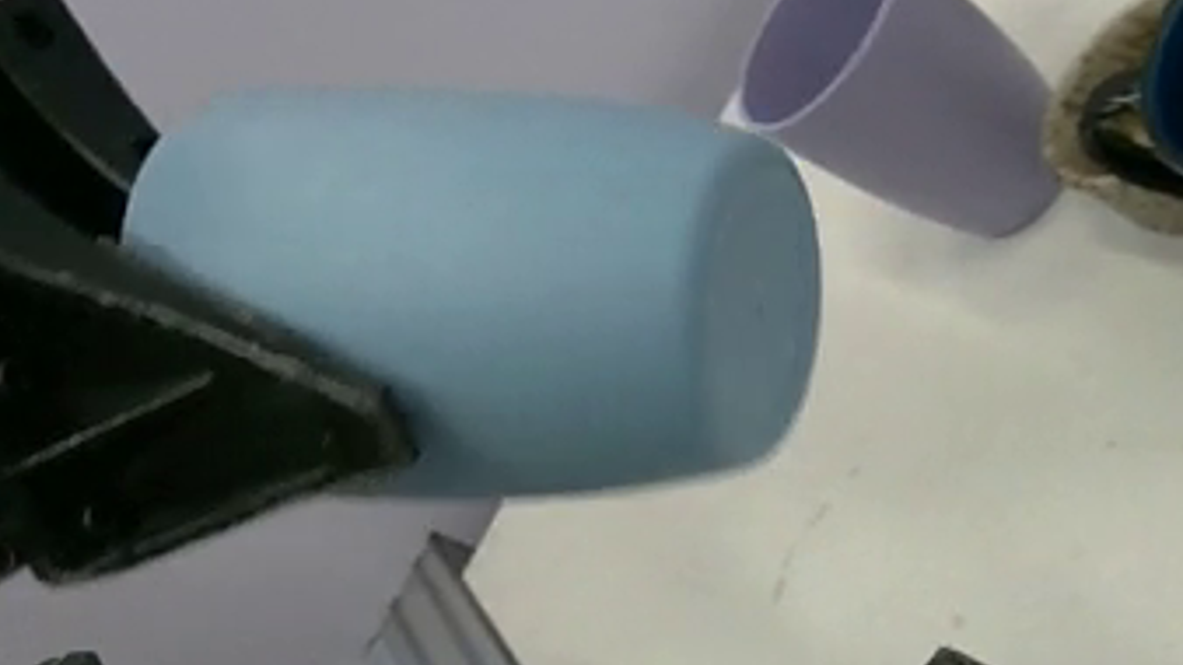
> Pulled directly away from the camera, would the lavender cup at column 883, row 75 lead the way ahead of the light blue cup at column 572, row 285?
yes
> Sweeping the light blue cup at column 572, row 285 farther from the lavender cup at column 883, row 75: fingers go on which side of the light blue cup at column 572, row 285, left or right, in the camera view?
right
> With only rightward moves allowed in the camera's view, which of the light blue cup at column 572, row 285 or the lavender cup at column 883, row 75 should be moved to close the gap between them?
the light blue cup
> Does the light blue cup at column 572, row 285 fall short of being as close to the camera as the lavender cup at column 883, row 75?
no
